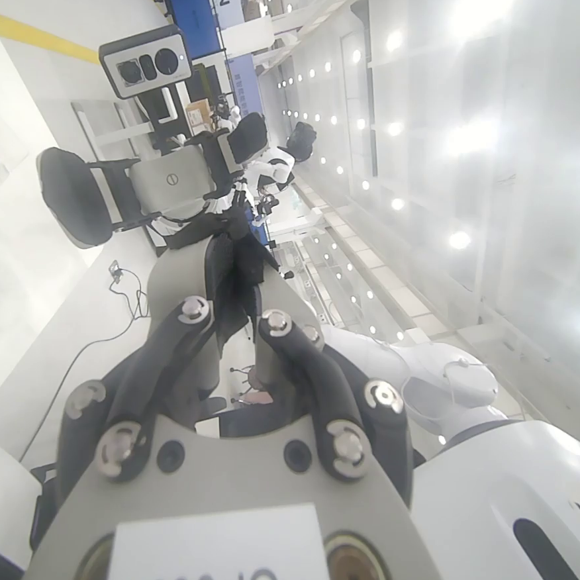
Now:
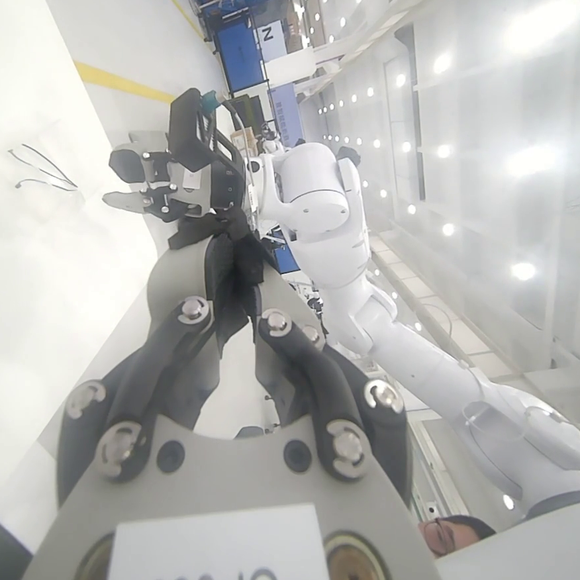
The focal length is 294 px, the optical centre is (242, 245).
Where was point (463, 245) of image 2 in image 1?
[410, 218]
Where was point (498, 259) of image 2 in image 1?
[439, 230]
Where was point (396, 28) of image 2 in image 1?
[352, 1]
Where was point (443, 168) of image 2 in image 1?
[393, 145]
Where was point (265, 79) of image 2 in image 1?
[221, 48]
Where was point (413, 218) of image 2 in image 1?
[366, 193]
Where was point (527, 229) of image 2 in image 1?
[463, 202]
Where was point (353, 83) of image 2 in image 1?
[311, 57]
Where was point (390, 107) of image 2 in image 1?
[346, 83]
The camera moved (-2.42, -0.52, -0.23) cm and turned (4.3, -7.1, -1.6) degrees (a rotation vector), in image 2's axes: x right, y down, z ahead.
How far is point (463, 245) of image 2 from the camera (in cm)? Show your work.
Same point in image 1: (410, 218)
Lens distortion: small
With the camera's turn undone = (410, 218) rotated by (-4.3, 7.1, 1.6) degrees = (462, 244)
Shift in x = 462 - 463 = -1 px, too small to triangulate
Estimated depth: about 553.5 cm
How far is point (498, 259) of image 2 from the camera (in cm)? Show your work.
Same point in image 1: (439, 230)
Lens distortion: small
With the camera's turn undone = (439, 230) rotated by (-4.3, 7.1, 1.6) degrees = (497, 258)
Shift in x = 497 - 498 = -1 px, too small to triangulate
Estimated depth: about 495.0 cm
